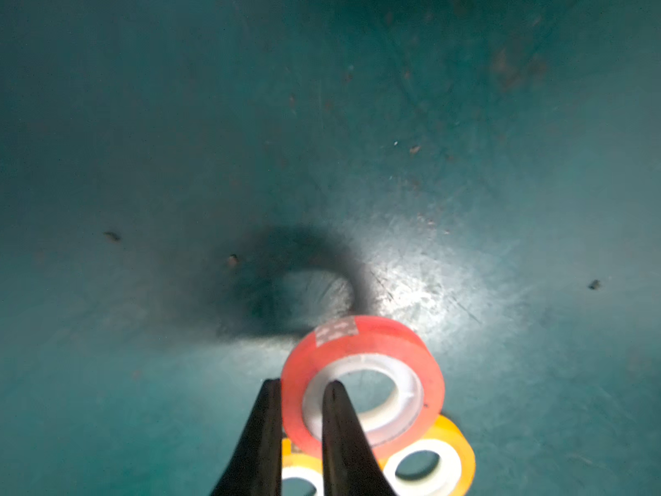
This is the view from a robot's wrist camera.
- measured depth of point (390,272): 12 centimeters
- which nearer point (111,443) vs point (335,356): Point (335,356)
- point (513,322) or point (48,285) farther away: Point (513,322)
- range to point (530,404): 15 centimeters
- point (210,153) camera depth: 10 centimeters
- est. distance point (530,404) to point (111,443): 20 centimeters
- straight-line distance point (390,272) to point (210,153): 8 centimeters
